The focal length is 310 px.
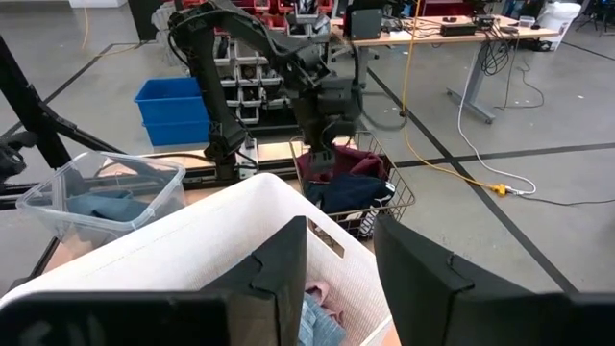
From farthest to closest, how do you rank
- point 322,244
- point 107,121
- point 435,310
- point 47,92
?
point 47,92 → point 107,121 → point 322,244 → point 435,310

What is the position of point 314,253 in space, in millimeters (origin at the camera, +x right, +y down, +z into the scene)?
(10, 127, 509)

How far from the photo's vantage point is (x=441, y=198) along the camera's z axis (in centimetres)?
216.0

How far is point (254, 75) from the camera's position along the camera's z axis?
249.4cm

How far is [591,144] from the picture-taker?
2.73m

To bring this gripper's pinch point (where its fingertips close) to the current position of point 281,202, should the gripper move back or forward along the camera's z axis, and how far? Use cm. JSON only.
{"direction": "forward", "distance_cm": 41.6}

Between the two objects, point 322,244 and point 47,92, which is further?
point 47,92

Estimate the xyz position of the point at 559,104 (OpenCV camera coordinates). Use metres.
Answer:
(2.746, -0.778, 3.371)

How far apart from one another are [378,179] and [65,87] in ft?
14.08

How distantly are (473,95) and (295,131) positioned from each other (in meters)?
1.90

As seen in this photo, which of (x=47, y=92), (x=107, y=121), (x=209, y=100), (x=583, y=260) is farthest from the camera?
(x=47, y=92)

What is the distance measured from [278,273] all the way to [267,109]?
106.94 inches

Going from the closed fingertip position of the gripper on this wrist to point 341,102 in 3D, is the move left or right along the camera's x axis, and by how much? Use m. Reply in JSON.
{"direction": "right", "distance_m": 0.046}

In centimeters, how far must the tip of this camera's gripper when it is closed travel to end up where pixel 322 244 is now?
38.5

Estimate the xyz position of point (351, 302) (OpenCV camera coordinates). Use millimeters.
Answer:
(65, 193, 472)

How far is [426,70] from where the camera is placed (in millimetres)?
4158

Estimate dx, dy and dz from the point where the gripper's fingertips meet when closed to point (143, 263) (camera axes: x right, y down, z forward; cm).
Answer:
(-24.2, 10.6, 32.6)

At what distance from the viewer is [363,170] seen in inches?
28.25

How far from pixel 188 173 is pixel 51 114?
1.049 ft

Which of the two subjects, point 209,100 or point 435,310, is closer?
point 435,310

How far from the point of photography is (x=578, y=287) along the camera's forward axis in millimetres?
1603

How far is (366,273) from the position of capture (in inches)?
16.65

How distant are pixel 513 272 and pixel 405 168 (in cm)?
102.3

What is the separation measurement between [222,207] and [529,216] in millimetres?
2208

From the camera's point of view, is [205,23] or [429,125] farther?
[429,125]

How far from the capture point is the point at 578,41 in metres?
5.20

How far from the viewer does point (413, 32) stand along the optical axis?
2.51 metres
